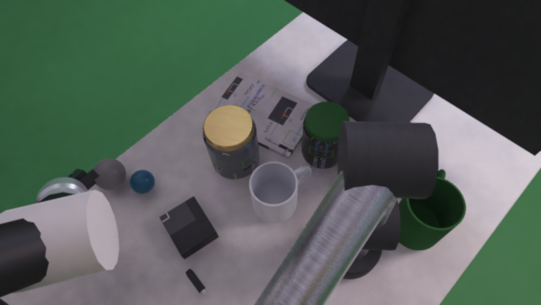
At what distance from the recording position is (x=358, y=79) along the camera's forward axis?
777 millimetres

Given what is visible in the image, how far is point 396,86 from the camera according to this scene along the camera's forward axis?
805 millimetres

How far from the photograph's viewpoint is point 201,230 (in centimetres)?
65.9

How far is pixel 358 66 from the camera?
0.749 metres

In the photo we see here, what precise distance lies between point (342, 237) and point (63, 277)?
0.888 feet

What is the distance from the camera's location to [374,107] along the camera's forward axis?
0.783 meters

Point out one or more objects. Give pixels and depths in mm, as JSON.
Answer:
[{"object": "mug", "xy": [432, 214], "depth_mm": 681}, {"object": "ball", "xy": [142, 181], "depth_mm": 690}, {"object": "jar", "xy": [231, 141], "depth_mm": 632}]

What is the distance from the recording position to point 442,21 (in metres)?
0.586

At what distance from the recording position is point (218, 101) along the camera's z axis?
2.636 feet

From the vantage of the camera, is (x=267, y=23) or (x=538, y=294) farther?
(x=267, y=23)

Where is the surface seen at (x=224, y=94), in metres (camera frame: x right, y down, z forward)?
(-0.092, -0.117, 0.811)

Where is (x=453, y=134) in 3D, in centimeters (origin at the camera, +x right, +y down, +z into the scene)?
(34.7, -3.5, 75.9)

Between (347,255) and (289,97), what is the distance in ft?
1.519

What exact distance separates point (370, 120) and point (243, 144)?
0.275 metres

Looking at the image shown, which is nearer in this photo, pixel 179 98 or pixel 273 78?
pixel 273 78

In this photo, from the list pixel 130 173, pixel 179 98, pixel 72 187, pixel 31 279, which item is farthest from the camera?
pixel 179 98

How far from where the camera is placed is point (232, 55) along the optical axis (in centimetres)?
171.2

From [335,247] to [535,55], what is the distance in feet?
1.249
